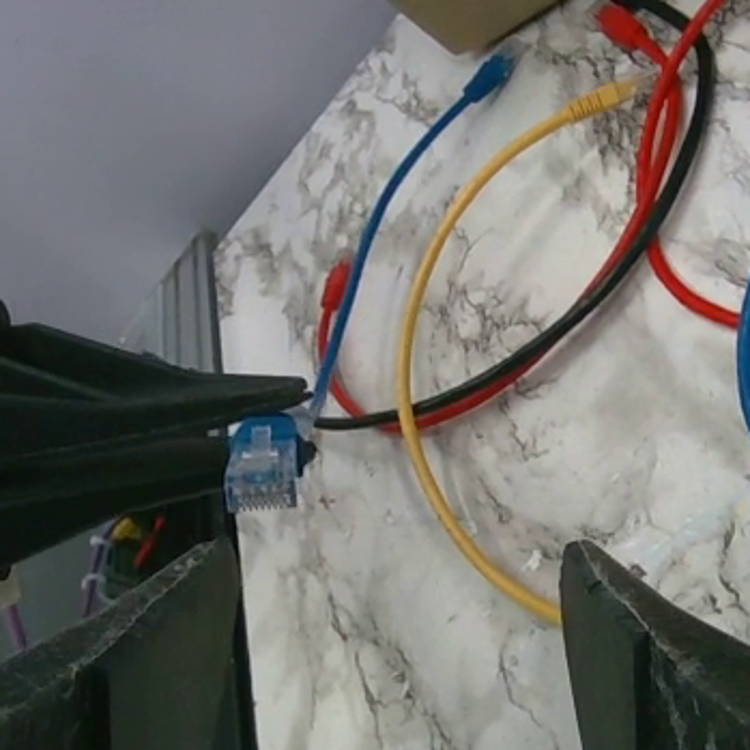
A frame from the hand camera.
Am I, at my fingertips, closer than 0.49in to the plug at x=261, y=465? Return a boolean.
False
